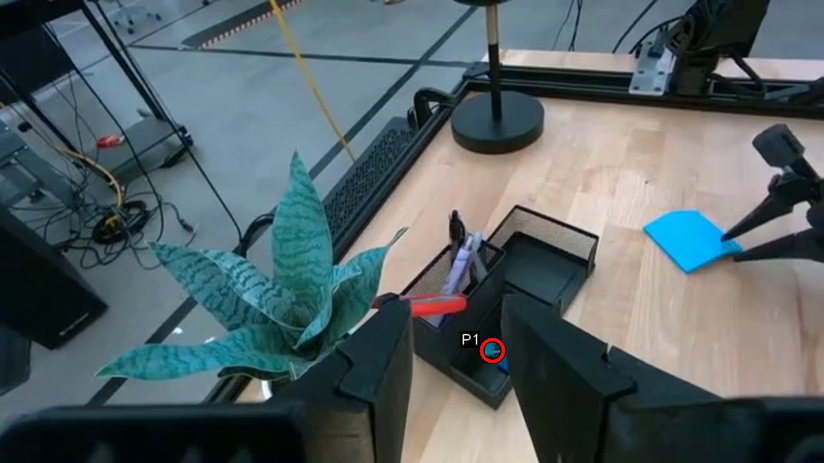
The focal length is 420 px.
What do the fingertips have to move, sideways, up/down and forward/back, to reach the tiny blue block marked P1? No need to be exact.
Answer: Right by 7 centimetres / down by 20 centimetres / forward by 26 centimetres.
